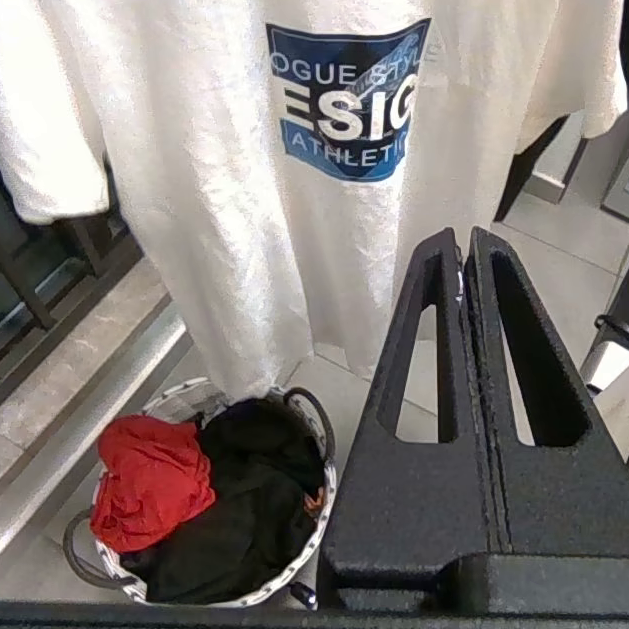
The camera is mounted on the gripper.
Does the laundry basket at 191,402 need moving right or left to be centred horizontally in the frame? Answer in JSON.
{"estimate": "right"}
Which horizontal direction must the red cloth at 156,492 itself travel to be centred in the picture? Answer in JSON.
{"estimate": "right"}
Is a finger opening of 10 in wide enough for the red cloth at 156,492? Answer in JSON.
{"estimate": true}
With the laundry basket at 191,402 as the fixed target, is the black garment at 231,547 moved down or up in the image? Answer in JSON.
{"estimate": "up"}
From the red cloth at 156,492 to the black garment at 231,547: what is the 3D move in camera-relative left/right, up/down and forward/back? I need it in inches. Count left and up and forward as positive. Answer in JSON.
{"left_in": -4.2, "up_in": -3.3, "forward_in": 0.5}
